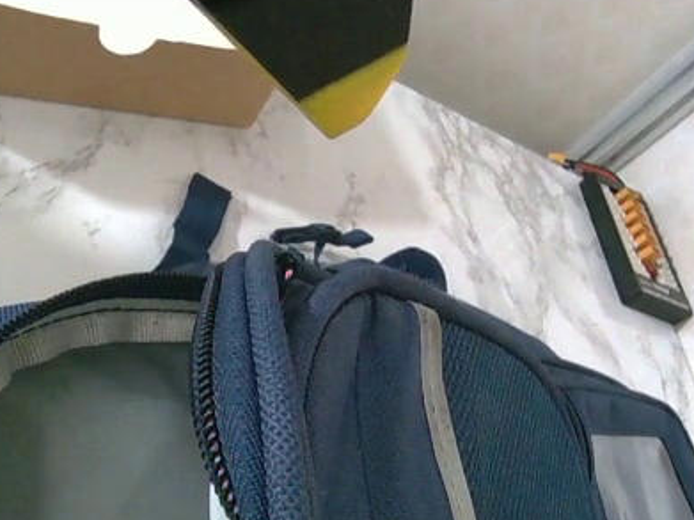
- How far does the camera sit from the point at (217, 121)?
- approx. 436mm
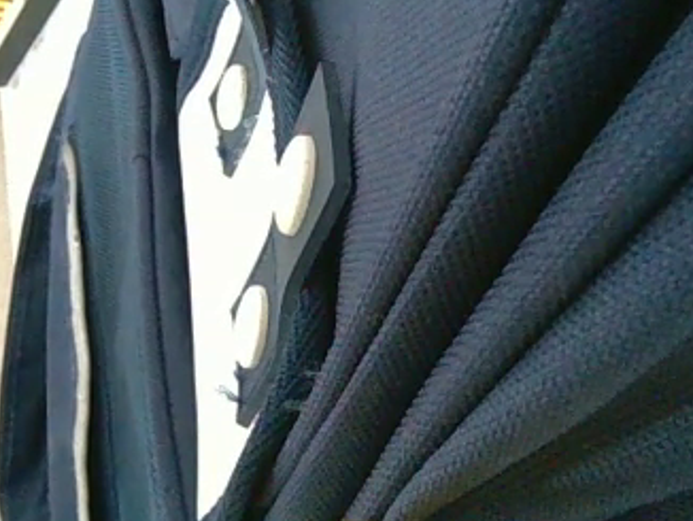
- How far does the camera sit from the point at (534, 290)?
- approx. 78mm
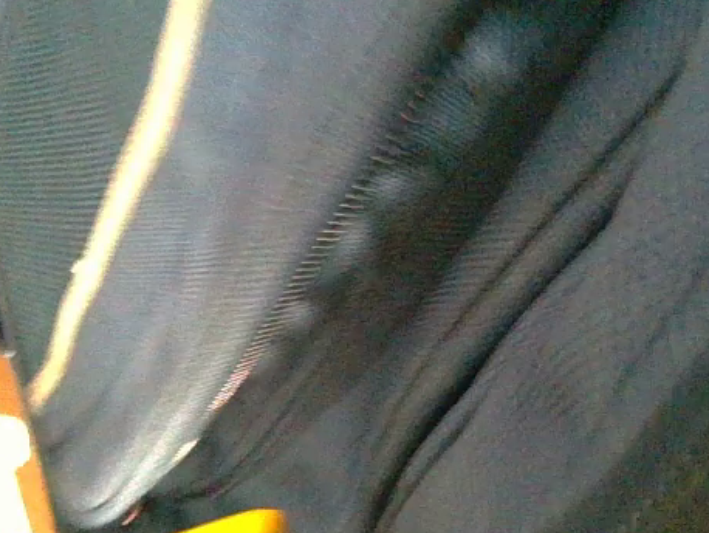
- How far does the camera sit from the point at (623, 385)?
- approx. 63mm
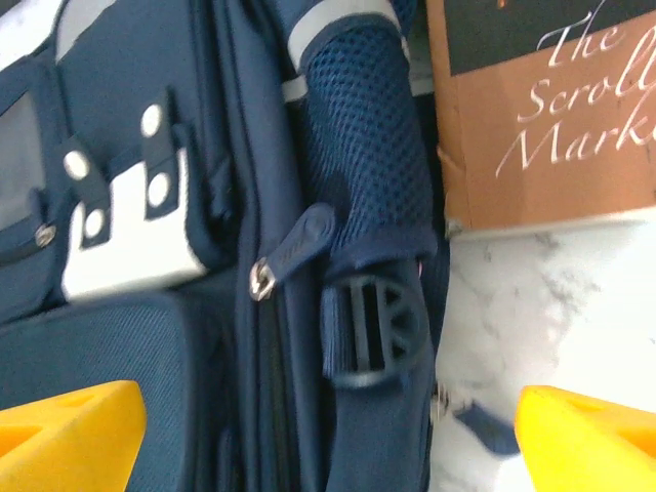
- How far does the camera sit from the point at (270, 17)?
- approx. 159mm
